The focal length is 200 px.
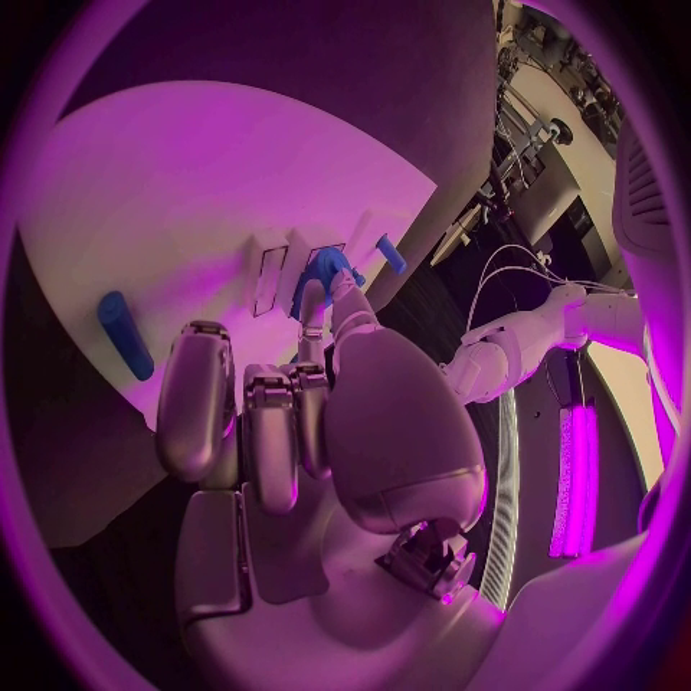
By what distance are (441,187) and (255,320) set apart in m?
0.331

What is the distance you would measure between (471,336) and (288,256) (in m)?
0.331

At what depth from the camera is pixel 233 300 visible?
0.414 ft

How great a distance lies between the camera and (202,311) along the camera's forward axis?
0.109 metres

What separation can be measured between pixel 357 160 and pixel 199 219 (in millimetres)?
105

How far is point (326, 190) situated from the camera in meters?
0.115

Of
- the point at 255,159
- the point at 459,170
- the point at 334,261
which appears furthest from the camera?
the point at 459,170

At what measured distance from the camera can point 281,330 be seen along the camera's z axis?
22.4 cm

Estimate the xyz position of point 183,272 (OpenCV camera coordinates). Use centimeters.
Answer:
(-8.3, -3.0, 8.0)

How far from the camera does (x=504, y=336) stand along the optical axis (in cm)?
27.5

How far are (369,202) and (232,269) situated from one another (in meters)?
0.127

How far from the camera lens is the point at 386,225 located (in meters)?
0.212

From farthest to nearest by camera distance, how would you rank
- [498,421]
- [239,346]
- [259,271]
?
[498,421], [239,346], [259,271]

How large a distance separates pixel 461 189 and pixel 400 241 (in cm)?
22.1

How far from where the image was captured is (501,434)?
199.7 centimetres

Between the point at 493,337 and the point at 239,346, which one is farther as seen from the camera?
the point at 493,337

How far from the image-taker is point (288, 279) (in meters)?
0.138

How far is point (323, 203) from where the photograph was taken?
123 millimetres

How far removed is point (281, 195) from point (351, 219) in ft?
0.274

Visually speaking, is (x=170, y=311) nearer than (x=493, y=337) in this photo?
Yes

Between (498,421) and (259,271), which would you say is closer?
(259,271)

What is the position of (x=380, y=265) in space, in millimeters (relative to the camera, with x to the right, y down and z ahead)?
(72, -113, 329)

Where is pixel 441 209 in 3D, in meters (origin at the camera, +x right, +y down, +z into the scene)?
(0.224, -0.240, 0.355)
